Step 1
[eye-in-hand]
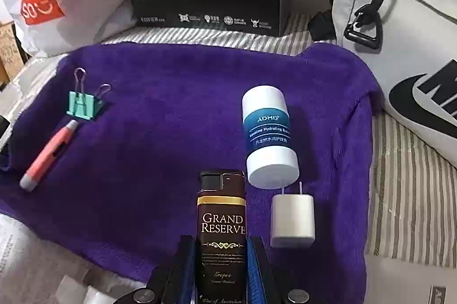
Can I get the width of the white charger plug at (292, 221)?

2.7 cm

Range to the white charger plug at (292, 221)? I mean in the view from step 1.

16.1 cm

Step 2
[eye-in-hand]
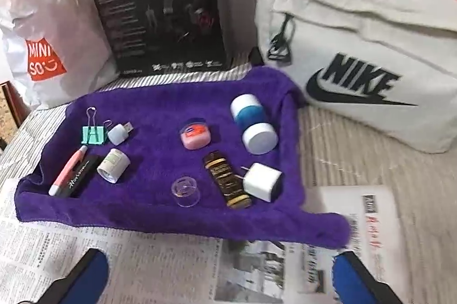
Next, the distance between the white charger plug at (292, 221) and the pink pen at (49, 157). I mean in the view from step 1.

23.1 cm

